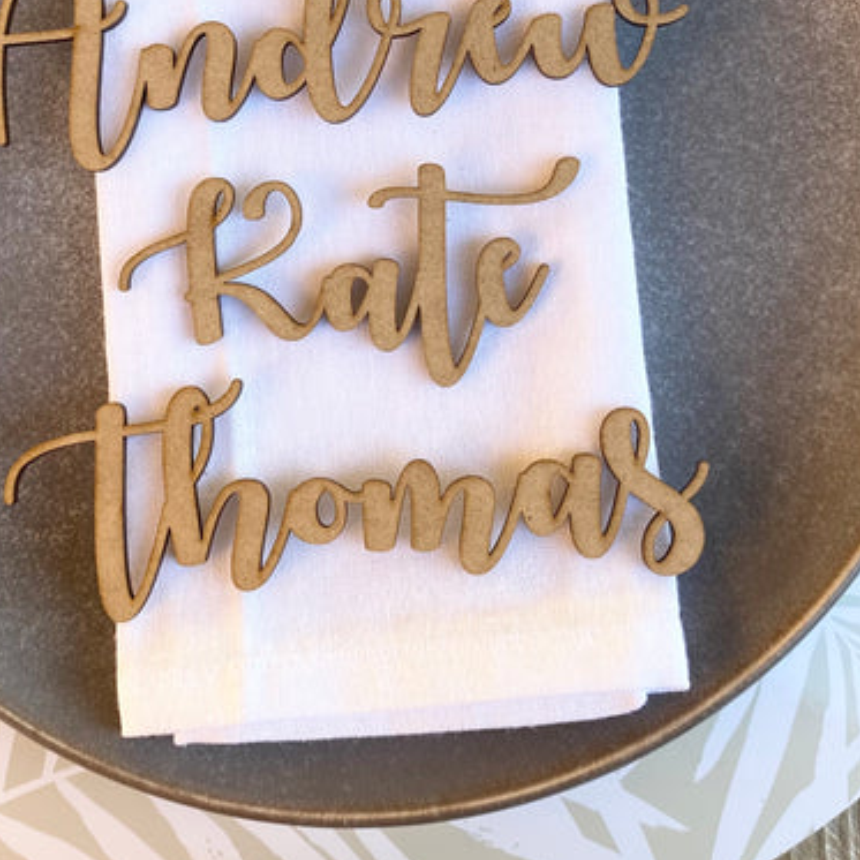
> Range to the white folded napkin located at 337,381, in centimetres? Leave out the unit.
43.9
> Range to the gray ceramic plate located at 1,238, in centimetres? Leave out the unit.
45.2
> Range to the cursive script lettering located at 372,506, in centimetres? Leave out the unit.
43.2
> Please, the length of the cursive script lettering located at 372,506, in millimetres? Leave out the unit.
146
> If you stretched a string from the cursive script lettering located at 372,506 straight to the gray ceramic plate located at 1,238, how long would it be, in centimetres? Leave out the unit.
10.1
